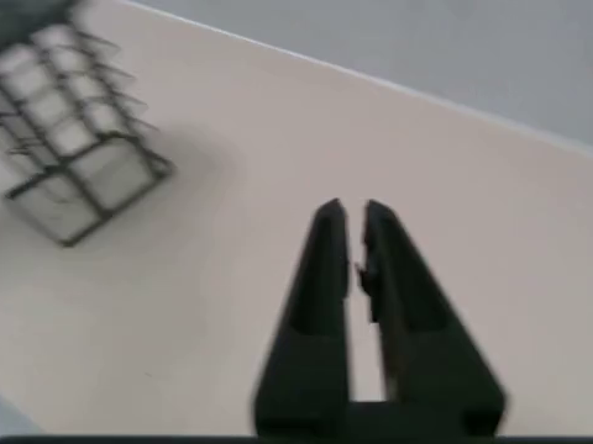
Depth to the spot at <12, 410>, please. 34 centimetres
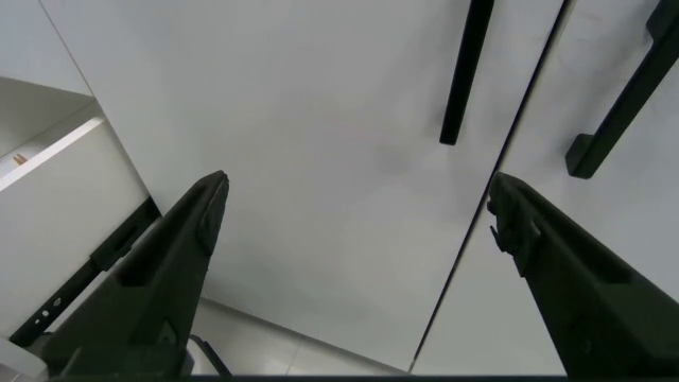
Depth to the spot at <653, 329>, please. 6 centimetres
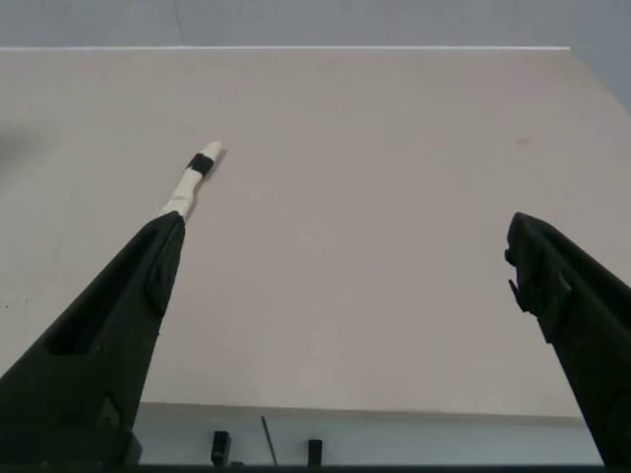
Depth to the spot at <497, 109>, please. 55 centimetres
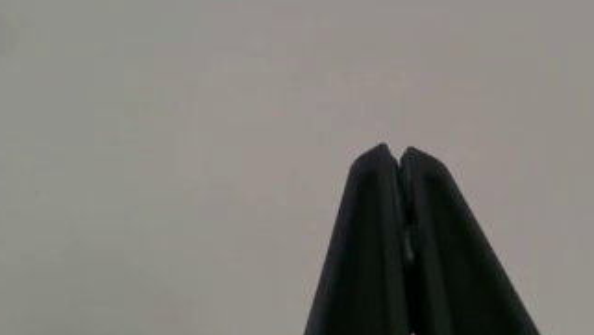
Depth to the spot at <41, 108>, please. 45 centimetres
